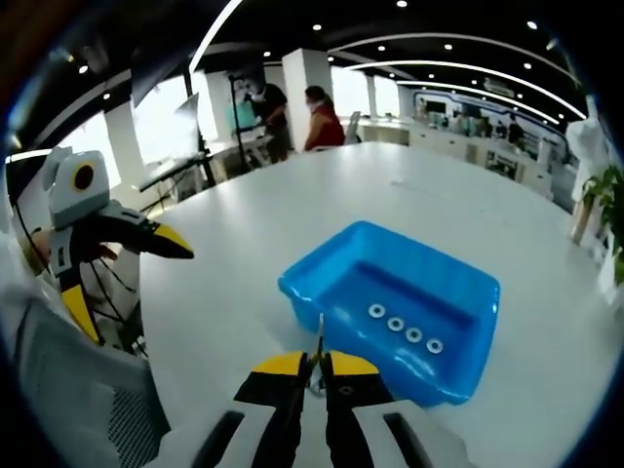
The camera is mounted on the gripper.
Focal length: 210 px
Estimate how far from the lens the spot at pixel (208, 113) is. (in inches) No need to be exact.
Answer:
Its depth is about 119 in.
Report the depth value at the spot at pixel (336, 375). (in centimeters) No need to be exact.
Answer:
Roughly 8 cm from the viewpoint.
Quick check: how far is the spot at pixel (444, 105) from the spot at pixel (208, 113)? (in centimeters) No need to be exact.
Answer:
Best guess: 530 cm.
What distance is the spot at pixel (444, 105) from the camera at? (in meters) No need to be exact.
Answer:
Its depth is about 3.31 m.
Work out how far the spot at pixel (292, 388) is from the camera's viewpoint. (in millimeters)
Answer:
65 mm from the camera.
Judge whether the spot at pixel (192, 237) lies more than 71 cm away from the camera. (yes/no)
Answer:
no
